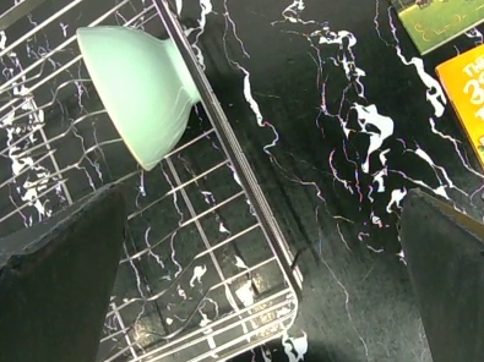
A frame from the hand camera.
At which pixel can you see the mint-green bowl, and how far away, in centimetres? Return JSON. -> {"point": [140, 91], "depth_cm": 33.0}
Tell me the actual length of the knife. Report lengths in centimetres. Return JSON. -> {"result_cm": null}
